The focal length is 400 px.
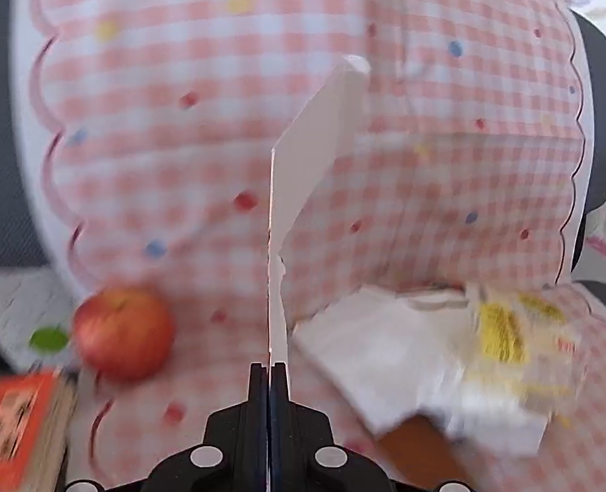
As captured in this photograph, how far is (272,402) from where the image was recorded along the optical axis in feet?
0.318

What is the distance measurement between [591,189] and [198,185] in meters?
0.482

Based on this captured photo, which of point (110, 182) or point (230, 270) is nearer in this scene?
point (110, 182)

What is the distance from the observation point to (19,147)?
8.76 inches

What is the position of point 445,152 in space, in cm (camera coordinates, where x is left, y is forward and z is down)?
(-12.3, 32.4, -8.2)

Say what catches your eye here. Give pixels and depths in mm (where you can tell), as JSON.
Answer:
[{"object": "orange book", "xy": [15, 432], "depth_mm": 192}, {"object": "red apple", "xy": [125, 332], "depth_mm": 259}, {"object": "flat card wrapper", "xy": [313, 160]}]

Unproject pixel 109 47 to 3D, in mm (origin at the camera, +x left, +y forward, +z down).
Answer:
(124, 222, -136)

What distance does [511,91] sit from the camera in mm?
337

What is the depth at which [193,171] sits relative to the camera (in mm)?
264

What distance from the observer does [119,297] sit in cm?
28.2

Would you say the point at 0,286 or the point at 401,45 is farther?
the point at 0,286

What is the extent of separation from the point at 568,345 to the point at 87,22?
405 millimetres

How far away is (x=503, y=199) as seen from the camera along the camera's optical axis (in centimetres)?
38.2

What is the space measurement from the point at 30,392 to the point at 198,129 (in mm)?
221

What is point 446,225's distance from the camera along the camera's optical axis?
1.198 feet

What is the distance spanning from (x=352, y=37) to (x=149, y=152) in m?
0.161

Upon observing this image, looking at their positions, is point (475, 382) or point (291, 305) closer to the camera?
point (475, 382)

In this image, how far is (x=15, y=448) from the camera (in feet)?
0.595
